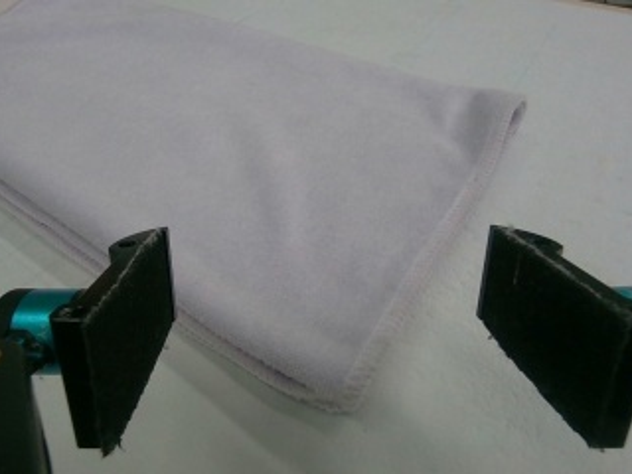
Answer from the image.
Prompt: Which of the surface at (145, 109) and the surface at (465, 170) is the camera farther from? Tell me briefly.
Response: The surface at (145, 109) sits farther back.

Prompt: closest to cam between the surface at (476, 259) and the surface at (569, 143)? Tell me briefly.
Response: The surface at (476, 259) sits closer.

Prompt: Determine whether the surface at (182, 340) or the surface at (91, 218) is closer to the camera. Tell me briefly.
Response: the surface at (182, 340)

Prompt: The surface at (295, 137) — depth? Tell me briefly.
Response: About 9.0in from the camera.

